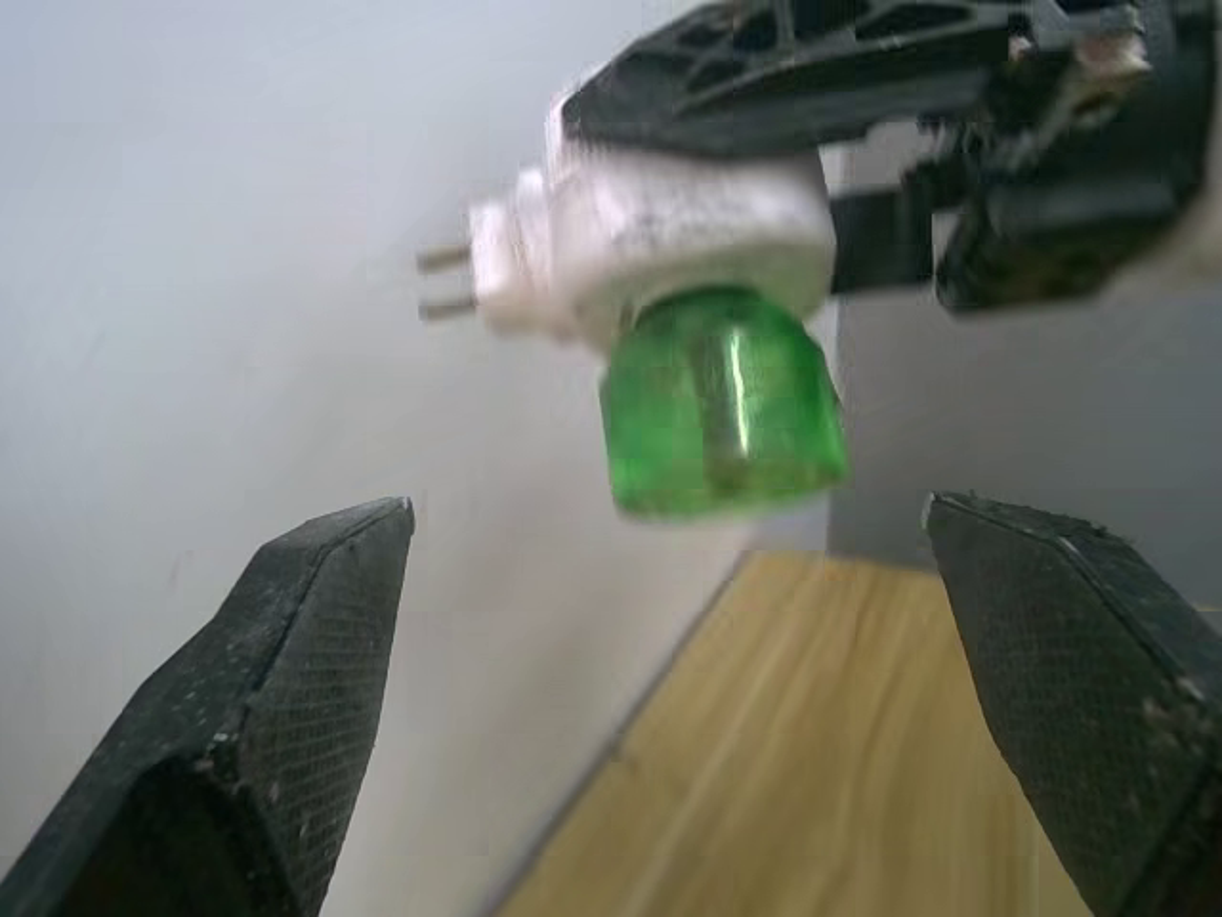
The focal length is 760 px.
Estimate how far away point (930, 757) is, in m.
0.344
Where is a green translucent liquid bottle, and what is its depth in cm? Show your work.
Pixel: (718, 392)
Opposite edges: (704, 291), (733, 509)
Size in pixels = sqrt((733 - 704)^2 + (509 - 291)^2) = 220 px
True size ≈ 3.2 cm
Distance = focal length * true size / size in pixels = 760 * 3.2 / 220 = 11.1 cm
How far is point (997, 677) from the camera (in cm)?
8.4
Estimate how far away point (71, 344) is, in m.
0.150
